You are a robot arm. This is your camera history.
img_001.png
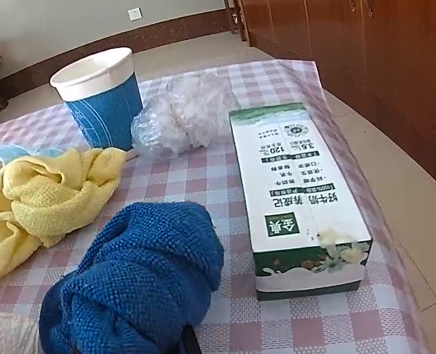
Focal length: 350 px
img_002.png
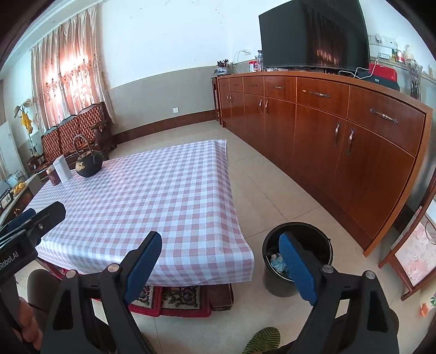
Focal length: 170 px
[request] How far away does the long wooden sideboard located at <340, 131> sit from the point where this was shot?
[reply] 0.623 metres.
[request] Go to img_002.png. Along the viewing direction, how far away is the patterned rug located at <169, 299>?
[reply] Roughly 0.492 metres from the viewpoint.
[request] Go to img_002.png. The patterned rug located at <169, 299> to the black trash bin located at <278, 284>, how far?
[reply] I'd say 0.428 metres.
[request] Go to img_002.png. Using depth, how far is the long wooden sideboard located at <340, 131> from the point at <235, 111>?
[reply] Around 1.407 metres.
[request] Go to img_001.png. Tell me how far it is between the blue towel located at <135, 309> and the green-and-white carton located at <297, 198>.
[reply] About 0.095 metres, straight-line.
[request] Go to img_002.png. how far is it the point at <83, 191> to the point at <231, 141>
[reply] approx 1.640 metres
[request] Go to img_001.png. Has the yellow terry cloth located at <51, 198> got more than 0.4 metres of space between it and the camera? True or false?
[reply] False
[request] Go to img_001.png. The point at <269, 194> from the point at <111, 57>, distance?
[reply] The distance is about 0.182 metres.
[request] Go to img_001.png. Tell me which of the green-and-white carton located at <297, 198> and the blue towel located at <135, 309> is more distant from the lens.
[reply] The green-and-white carton, it's more distant.
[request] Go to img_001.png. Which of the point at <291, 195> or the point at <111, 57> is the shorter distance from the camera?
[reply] The point at <291, 195> is the nearer one.
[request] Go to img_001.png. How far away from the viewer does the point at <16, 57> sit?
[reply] Depth: 2.223 metres.
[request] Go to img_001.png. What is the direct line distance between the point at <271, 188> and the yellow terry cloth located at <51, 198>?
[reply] The distance is about 0.129 metres.
